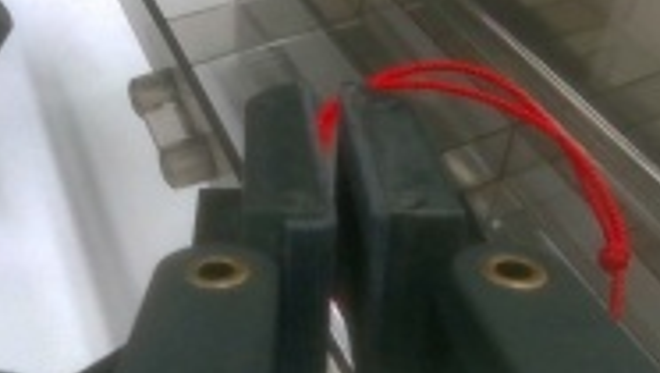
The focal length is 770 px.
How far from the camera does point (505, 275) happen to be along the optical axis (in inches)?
2.94

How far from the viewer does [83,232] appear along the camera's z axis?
0.860ft

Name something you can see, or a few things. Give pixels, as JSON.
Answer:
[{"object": "cord", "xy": [576, 158]}]

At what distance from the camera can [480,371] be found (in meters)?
0.065

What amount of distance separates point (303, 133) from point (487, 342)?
0.036 meters

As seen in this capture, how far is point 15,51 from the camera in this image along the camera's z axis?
32.1 cm

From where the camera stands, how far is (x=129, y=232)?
26.4 centimetres

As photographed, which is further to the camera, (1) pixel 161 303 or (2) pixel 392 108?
(2) pixel 392 108

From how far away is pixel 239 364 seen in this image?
0.059 meters

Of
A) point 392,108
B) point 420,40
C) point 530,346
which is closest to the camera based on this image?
point 530,346

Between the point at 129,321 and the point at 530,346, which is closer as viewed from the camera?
the point at 530,346

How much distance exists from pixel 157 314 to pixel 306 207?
0.063ft

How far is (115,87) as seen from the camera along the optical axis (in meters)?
0.311

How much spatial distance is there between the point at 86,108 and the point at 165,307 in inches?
10.02

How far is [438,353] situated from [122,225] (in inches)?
8.05

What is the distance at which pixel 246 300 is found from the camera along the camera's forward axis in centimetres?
6.7

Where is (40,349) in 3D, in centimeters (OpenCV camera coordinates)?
(-8.8, 4.9, 23.3)

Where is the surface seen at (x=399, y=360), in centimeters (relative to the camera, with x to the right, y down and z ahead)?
(0.7, 1.7, 8.0)
